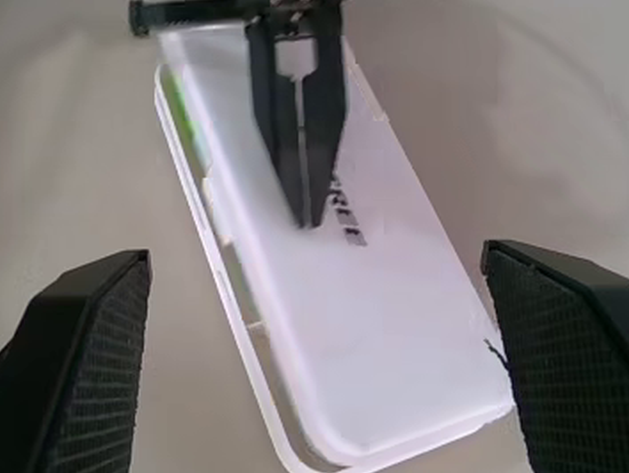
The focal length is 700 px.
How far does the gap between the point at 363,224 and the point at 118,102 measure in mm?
145

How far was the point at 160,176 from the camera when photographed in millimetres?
321

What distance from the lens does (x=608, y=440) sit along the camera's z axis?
0.072 meters

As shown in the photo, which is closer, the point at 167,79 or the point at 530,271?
the point at 530,271

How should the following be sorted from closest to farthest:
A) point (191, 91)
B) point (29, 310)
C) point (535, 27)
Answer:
point (29, 310)
point (191, 91)
point (535, 27)

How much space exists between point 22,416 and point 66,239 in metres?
0.258

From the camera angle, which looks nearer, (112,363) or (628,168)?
(112,363)

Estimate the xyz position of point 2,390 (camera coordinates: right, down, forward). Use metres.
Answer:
(-0.029, 0.014, 0.064)

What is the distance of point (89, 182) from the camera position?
31.8 centimetres

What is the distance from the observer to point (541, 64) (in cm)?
37.5

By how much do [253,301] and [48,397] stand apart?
22.4 cm

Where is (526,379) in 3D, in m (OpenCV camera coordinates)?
(0.027, 0.018, 0.092)

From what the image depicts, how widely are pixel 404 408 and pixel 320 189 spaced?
81mm

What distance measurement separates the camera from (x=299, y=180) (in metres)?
0.246

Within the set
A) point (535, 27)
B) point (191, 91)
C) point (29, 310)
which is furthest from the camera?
point (535, 27)

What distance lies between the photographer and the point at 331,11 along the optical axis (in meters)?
0.226

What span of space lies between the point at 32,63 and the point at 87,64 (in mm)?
28

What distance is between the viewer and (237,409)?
10.93 inches

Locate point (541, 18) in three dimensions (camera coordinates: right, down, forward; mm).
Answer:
(124, -120, 390)

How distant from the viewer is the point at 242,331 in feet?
0.944

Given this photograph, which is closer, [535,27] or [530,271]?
[530,271]

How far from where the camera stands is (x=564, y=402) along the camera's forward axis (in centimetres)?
8.1

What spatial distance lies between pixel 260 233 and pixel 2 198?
13.0cm
